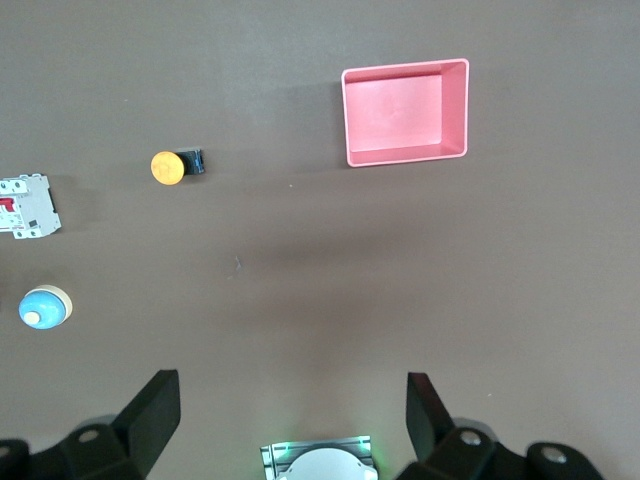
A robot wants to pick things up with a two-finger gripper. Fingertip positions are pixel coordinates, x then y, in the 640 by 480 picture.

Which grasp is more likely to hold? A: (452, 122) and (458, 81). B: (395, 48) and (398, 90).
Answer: B

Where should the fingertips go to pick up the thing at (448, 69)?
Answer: [[397, 57], [398, 82]]

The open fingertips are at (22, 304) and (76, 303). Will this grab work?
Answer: Yes

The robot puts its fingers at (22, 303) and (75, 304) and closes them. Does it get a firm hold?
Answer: Yes

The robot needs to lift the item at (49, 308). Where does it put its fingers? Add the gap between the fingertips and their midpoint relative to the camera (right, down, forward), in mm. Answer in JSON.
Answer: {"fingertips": [[28, 284], [70, 323]], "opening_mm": 81, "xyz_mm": [-407, 94, 571]}

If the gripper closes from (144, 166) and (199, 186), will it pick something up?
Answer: Yes

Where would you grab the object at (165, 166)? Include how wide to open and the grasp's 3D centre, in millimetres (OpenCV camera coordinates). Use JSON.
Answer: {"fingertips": [[163, 142], [185, 187]], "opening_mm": 59, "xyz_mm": [-182, -94, 474]}

